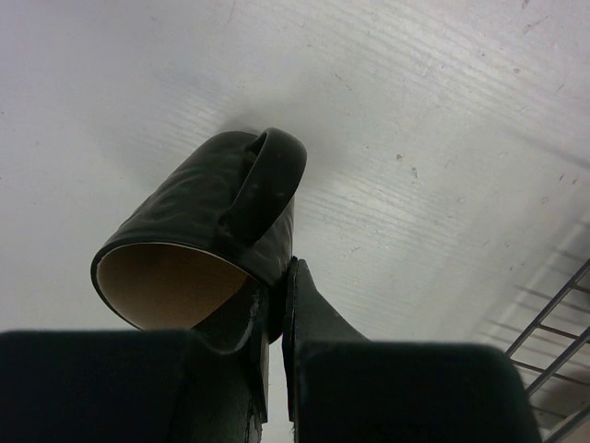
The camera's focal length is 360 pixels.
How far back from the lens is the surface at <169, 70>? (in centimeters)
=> Approx. 17.1 cm.
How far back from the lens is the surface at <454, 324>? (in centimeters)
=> Approx. 23.6 cm.
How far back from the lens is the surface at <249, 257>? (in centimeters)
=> Approx. 10.9 cm.
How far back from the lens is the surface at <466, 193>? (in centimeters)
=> Approx. 19.4 cm.
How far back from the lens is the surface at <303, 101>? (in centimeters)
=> Approx. 17.6 cm.
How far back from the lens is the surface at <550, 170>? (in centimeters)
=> Approx. 18.7 cm.
